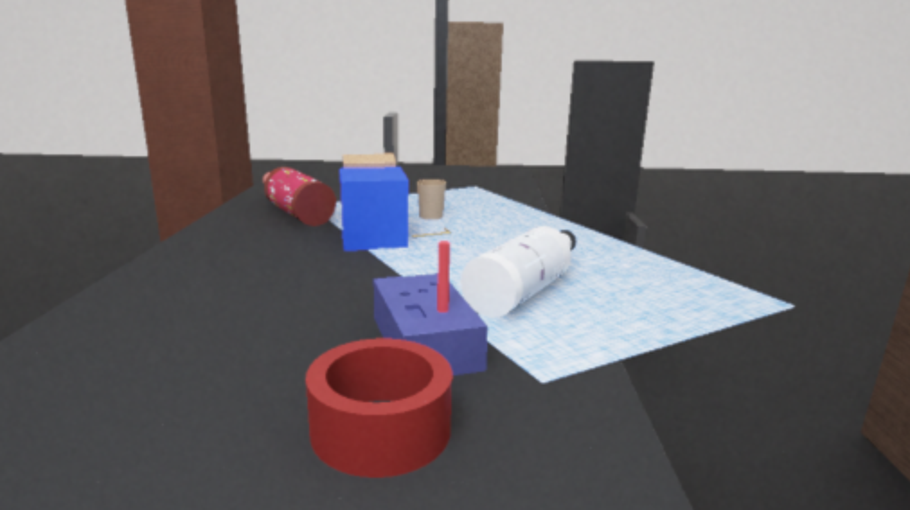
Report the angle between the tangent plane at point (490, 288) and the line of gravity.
0°
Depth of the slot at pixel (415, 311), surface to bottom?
0.5cm
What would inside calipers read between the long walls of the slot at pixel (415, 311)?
1.4cm
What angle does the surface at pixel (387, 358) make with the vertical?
0°
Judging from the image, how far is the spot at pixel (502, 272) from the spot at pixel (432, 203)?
38.2cm
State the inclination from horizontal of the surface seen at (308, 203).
90°
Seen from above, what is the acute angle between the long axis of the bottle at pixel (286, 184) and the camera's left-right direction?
54°
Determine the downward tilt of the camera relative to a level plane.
19°
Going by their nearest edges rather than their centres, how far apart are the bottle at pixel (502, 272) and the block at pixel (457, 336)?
2.0cm
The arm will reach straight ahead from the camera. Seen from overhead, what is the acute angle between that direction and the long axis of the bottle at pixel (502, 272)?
33°
